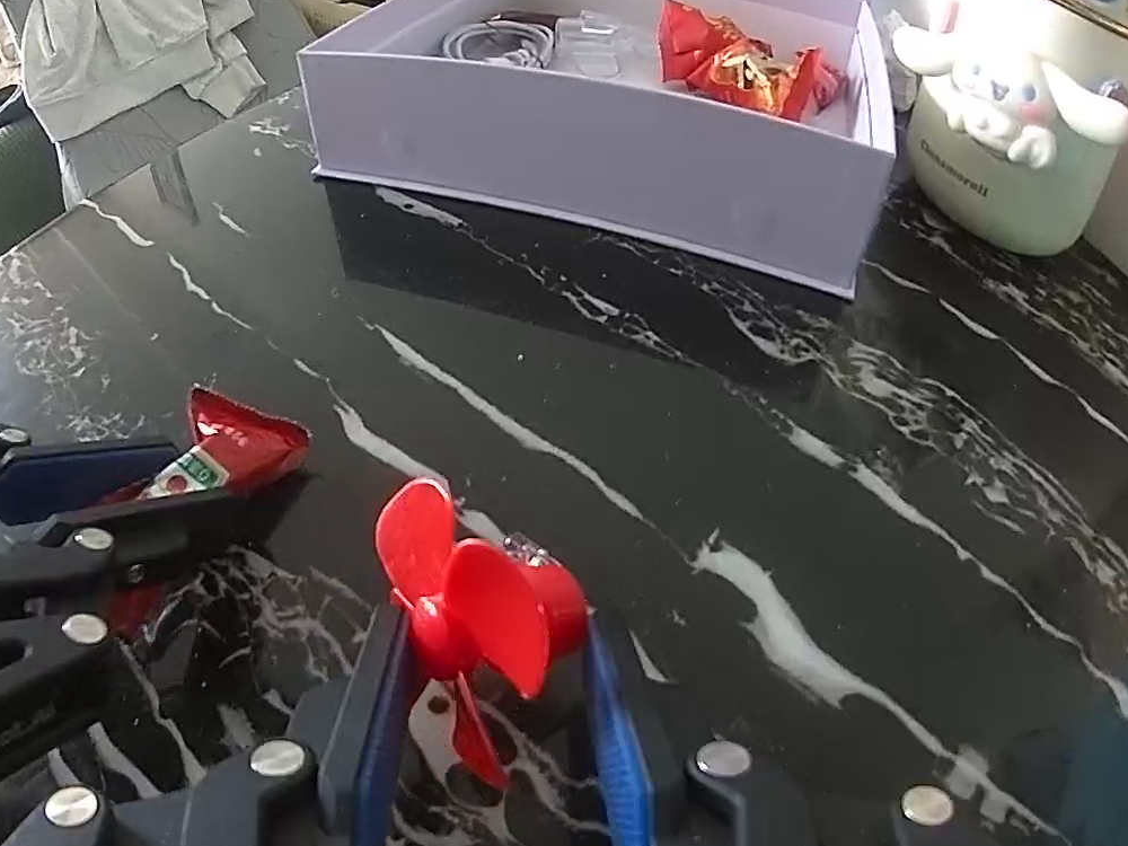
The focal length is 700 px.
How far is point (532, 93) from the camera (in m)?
0.215
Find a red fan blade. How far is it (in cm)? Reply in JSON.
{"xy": [414, 536], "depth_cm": 12.0}
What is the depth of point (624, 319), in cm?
21.6
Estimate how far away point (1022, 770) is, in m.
0.119
